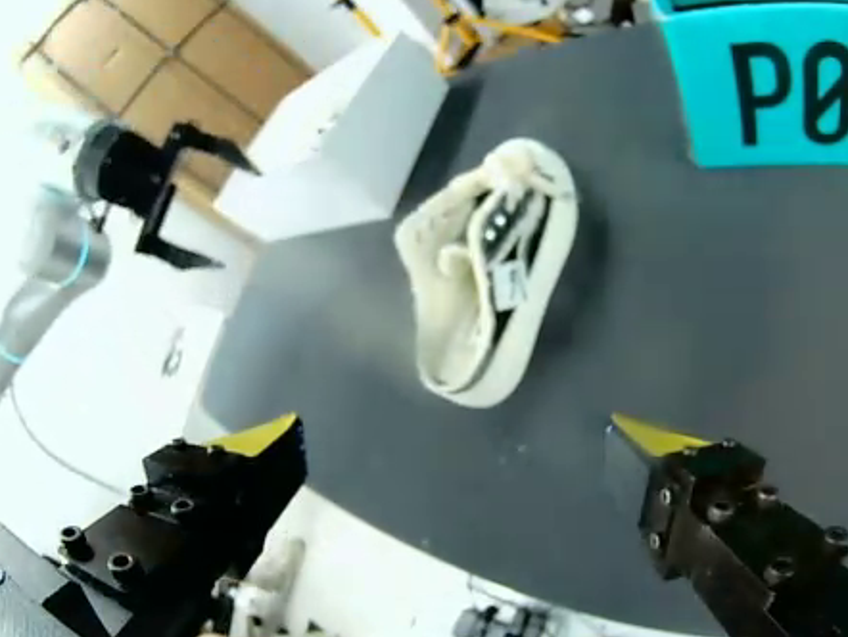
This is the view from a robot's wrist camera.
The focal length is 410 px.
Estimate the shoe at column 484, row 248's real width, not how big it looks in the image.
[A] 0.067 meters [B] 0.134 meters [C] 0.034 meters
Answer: [B] 0.134 meters
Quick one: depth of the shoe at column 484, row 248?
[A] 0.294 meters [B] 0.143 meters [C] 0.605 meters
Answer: [A] 0.294 meters
